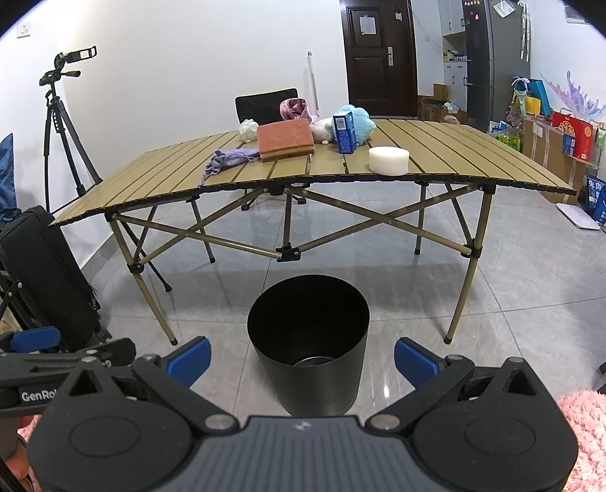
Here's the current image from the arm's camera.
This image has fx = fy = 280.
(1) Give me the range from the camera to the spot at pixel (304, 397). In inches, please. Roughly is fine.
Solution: 19 inches or so.
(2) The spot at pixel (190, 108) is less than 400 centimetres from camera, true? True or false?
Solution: True
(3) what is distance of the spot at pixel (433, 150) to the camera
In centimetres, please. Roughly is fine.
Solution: 48 centimetres from the camera.
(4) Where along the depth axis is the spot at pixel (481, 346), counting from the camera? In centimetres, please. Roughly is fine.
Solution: It's roughly 68 centimetres from the lens.
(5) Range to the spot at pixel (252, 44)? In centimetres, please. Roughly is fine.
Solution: It's about 147 centimetres away.
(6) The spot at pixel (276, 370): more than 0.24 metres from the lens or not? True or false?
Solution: True
